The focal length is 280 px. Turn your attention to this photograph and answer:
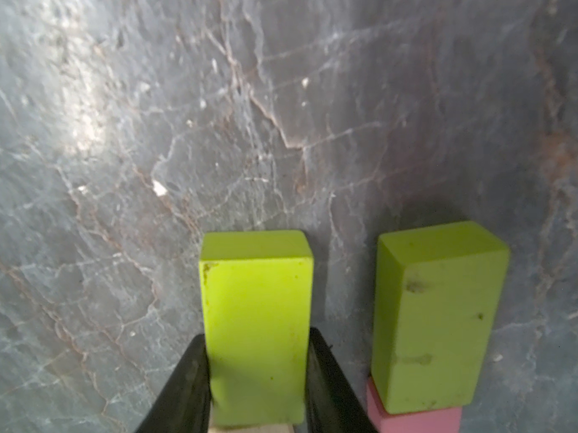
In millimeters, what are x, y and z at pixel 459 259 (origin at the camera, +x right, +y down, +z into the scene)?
(44, 10, 82)

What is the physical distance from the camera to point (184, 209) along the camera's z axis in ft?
0.26

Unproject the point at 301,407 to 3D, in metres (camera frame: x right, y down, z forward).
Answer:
(0.003, 0.057, 0.096)

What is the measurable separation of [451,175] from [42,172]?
0.11m

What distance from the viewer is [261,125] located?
7.2 centimetres

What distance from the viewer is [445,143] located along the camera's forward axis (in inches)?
3.25

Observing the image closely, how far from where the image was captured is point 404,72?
0.07m

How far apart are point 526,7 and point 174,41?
8.2cm

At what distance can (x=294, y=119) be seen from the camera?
0.239ft

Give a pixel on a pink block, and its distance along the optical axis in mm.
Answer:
(416, 430), 114 mm

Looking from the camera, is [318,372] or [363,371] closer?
[318,372]

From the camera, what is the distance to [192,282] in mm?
90

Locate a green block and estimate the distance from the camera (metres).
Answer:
(257,289), 0.076 metres

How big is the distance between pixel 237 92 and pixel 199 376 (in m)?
0.07

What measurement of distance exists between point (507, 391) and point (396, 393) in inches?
2.69

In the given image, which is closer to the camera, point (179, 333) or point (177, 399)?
point (177, 399)

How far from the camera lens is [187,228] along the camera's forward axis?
8.2 centimetres

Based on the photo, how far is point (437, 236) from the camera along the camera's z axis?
88 mm

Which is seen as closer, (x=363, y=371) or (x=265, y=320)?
(x=265, y=320)
